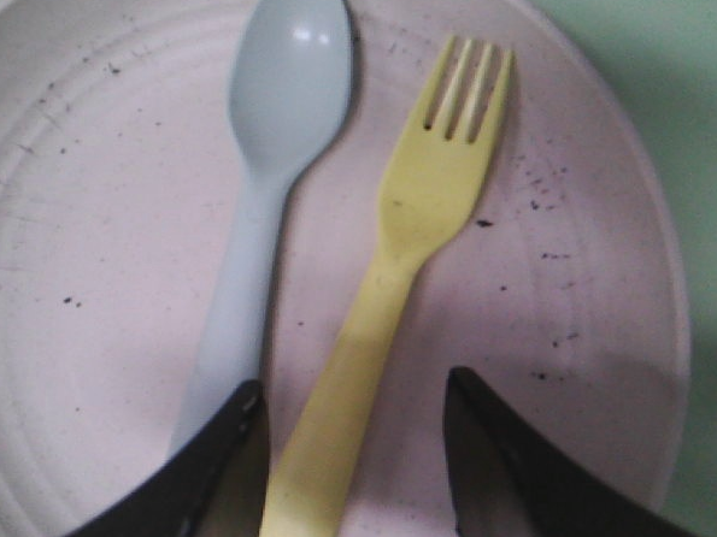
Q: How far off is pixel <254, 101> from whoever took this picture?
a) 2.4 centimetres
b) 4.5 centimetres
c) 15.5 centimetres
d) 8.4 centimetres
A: c
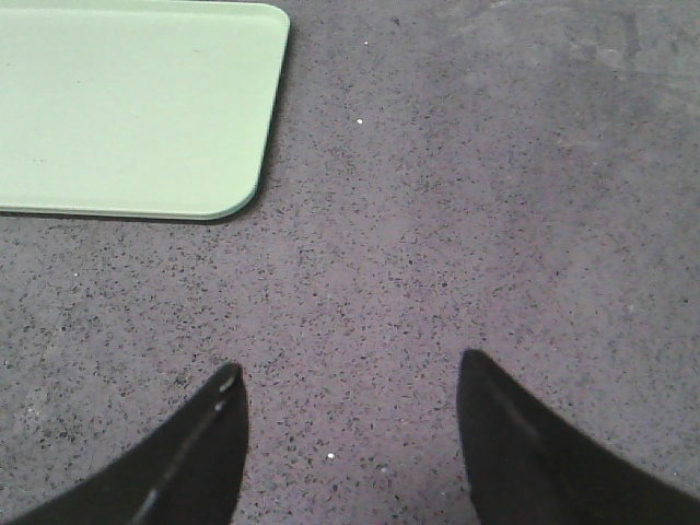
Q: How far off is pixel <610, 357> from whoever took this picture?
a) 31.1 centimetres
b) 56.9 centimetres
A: a
